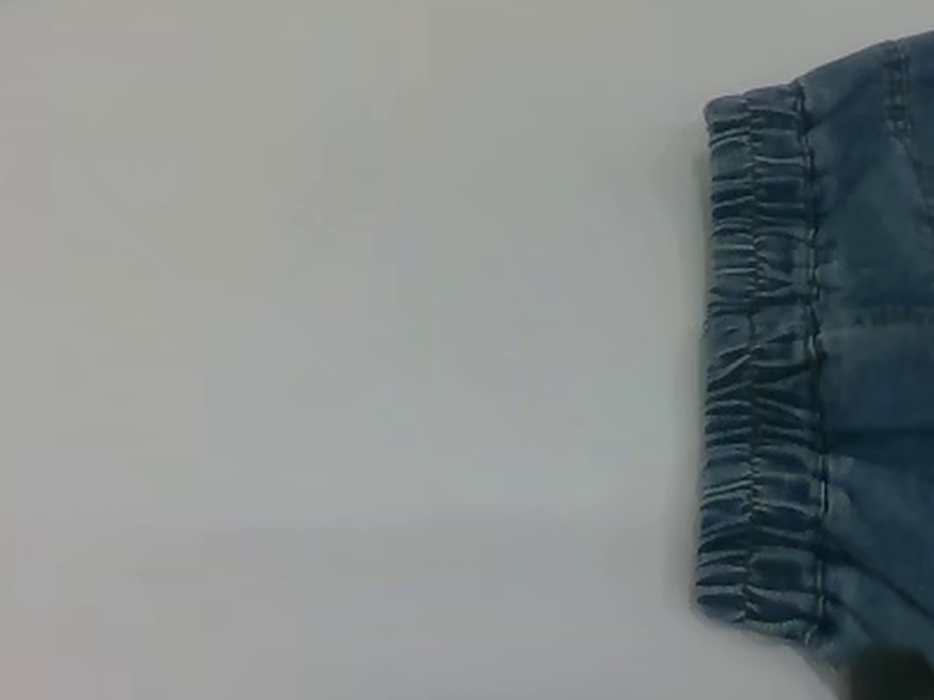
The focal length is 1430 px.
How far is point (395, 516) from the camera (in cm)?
50.1
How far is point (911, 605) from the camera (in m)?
0.481
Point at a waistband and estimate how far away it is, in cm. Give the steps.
Location: (760, 360)
Endpoints: (705, 362), (817, 364)
Apparent size = √((817 - 705)² + (364 - 362)²) = 112 px
True size ≈ 4.1 cm
Distance = focal length · true size / apparent size = 1430 · 4.1 / 112 = 52.3 cm
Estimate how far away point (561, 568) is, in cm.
49.1
